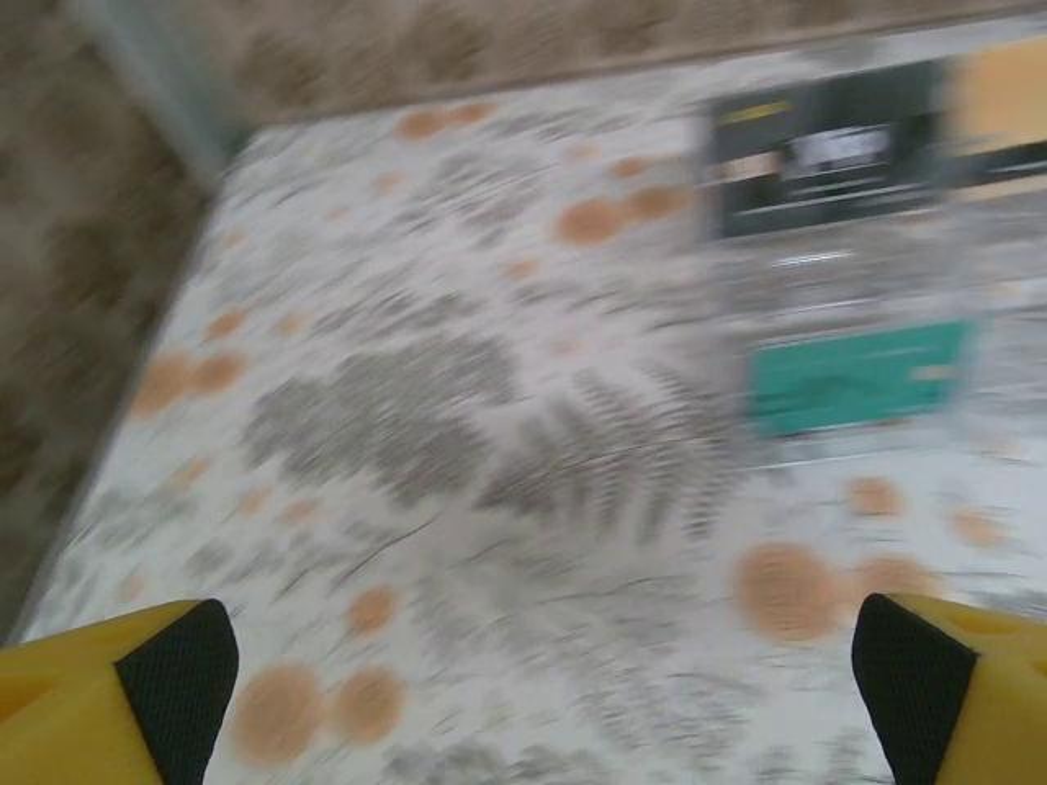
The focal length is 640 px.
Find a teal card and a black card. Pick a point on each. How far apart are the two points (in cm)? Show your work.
Teal card: at (841, 380), depth ≈ 26.4 cm
Black card: at (841, 148), depth ≈ 25.2 cm
Offset in the image plane ≈ 9.3 cm
Depth offset = 26.4 − 25.2 = 1.2 cm
Total distance = √(offset in the image plane² + depth offset²) = √(9.3² + 1.2²) = 9.4 cm
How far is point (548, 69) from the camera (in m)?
0.511
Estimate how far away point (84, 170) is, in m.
0.439
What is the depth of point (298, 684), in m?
0.270
